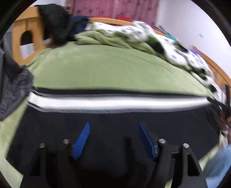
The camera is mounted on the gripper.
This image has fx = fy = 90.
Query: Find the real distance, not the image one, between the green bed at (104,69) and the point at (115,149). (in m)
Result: 0.279 meters
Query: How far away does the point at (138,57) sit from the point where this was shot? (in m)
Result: 0.508 meters
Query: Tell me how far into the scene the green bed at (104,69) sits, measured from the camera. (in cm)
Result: 32.6 centimeters
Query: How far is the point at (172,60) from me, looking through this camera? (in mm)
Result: 608 millimeters
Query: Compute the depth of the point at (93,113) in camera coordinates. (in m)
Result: 0.184 meters
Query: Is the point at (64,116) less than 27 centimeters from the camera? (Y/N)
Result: Y
